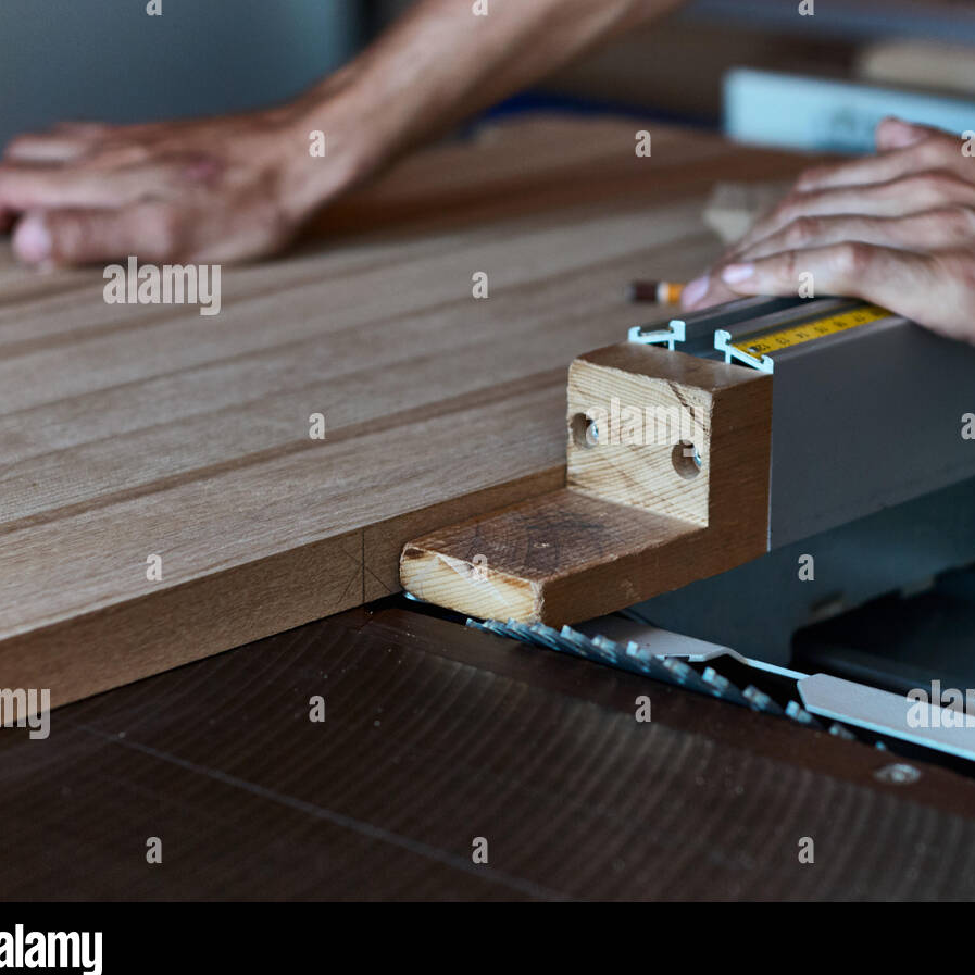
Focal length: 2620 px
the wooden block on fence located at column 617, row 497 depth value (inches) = 29
